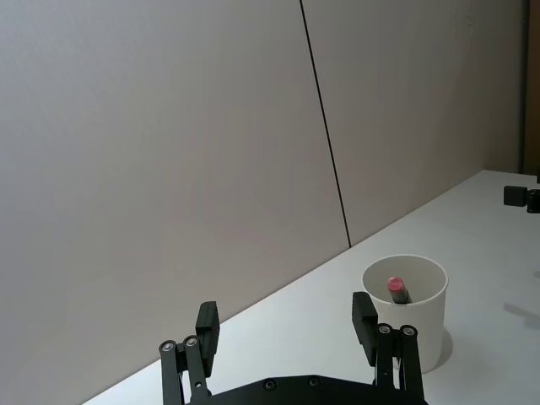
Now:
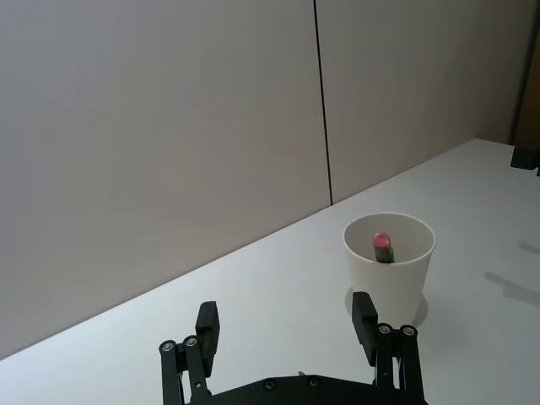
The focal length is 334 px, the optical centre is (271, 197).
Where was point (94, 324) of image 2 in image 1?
[135, 379]
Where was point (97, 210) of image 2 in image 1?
[135, 271]
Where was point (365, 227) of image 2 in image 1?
[381, 270]
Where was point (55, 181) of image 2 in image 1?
[99, 248]
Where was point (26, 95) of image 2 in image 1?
[77, 177]
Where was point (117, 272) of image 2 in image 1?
[154, 327]
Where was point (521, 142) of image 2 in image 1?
[529, 170]
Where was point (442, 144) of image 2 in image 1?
[450, 180]
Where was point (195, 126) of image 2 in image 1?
[218, 188]
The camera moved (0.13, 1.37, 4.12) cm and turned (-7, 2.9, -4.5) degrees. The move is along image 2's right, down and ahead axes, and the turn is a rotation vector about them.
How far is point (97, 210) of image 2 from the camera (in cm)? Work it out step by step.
Match in image 1: (135, 271)
Lens distortion: small
With the camera's turn undone = (135, 271) rotated by (7, -2.9, 4.5) degrees = (114, 219)
Disparity in x = 114 - 97 = 17 px
Pixels from centre = 114 - 271 = -157 px
Depth = (focal length * move right - pixels from centre * move ahead) / disparity = (334 * 0.13 - (-157) * 4.12) / 17 = (43.42 - (-646.84)) / 17 = 690.26 / 17 = 40.6 cm
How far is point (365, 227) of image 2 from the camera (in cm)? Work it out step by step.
Match in image 1: (381, 270)
Lens distortion: small
With the camera's turn undone = (381, 270) rotated by (7, -2.9, 4.5) degrees = (356, 235)
Disparity in x = 356 - 365 = -9 px, too small to triangulate
Depth: about 35.4 cm
